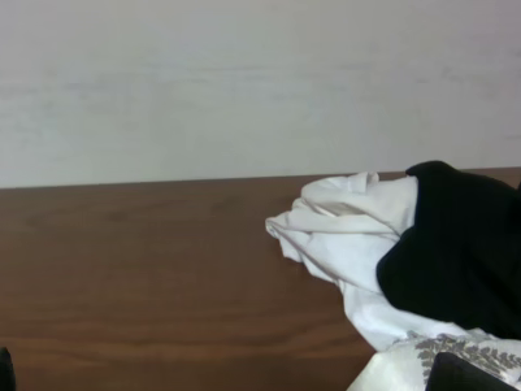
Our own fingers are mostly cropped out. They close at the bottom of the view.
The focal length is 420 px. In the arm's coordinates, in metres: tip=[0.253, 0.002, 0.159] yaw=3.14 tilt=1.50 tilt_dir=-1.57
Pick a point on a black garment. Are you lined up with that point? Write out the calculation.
Black garment: at (513, 260)
Going straight down, the gripper lands: below the image
Offset right in the image ≈ 0.216 m
Offset up in the image ≈ 0.206 m
Image right, in the arm's axes = (cos(yaw), sin(yaw)) = (cos(3.14), sin(3.14)) = (-1.000, 0.002)
Image up, in the arm's axes = (-sin(yaw), cos(yaw)) = (-0.002, -1.000)
Move = offset right * image right + offset up * image up = 0.216 * (-1.000, 0.002) + 0.206 * (-0.002, -1.000) = (-0.216, -0.206) m
New position = tip + move = (0.253, 0.002) + (-0.216, -0.206) = (0.037, -0.204) m
Distance to move = sqrt((-0.216)^2 + (-0.206)^2) = 0.298 m
Lined up (within 0.02 m)? 0.298 >= 0.02, so no
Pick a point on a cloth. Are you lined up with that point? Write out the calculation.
Cloth: at (346, 221)
Going straight down, the gripper lands: below the image
Offset right in the image ≈ 0.104 m
Offset up in the image ≈ 0.274 m
Image right, in the arm's axes = (cos(yaw), sin(yaw)) = (cos(3.14), sin(3.14)) = (-1.000, 0.002)
Image up, in the arm's axes = (-sin(yaw), cos(yaw)) = (-0.002, -1.000)
Move = offset right * image right + offset up * image up = 0.104 * (-1.000, 0.002) + 0.274 * (-0.002, -1.000) = (-0.105, -0.274) m
New position = tip + move = (0.253, 0.002) + (-0.105, -0.274) = (0.148, -0.272) m
Distance to move = sqrt((-0.105)^2 + (-0.274)^2) = 0.293 m
Lined up (within 0.02 m)? 0.293 >= 0.02, so no
